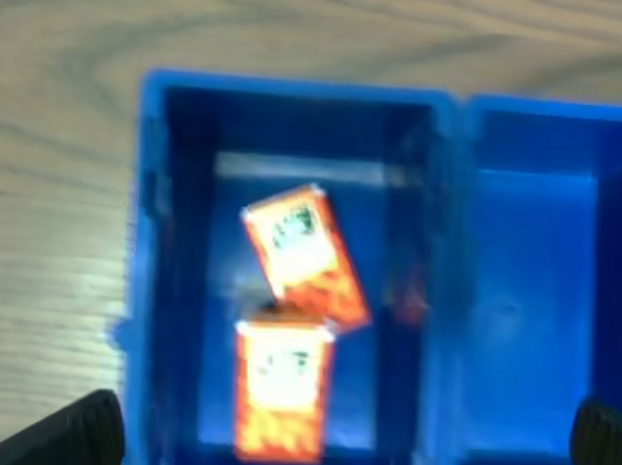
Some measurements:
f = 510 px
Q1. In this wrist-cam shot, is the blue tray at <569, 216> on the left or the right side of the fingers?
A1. right

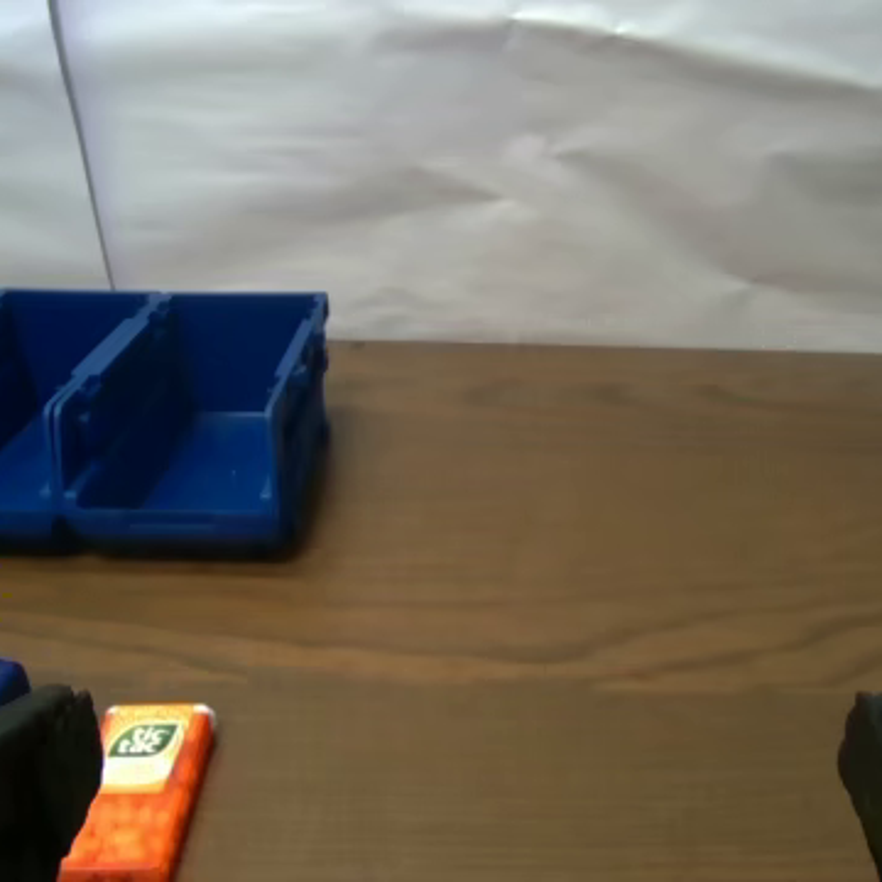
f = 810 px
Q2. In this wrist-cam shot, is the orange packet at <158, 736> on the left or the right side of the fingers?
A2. left

